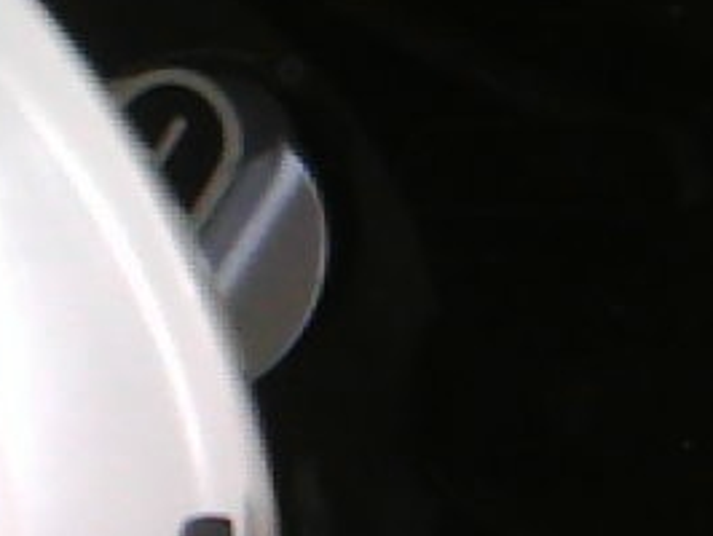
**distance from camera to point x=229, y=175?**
14.1 cm

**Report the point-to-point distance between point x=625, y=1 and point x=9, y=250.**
8.3 cm

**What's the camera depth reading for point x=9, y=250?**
13.6 cm

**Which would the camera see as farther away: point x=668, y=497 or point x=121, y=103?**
point x=668, y=497

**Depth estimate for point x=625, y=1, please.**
16.8 cm

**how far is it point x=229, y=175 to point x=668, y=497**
7.2 cm

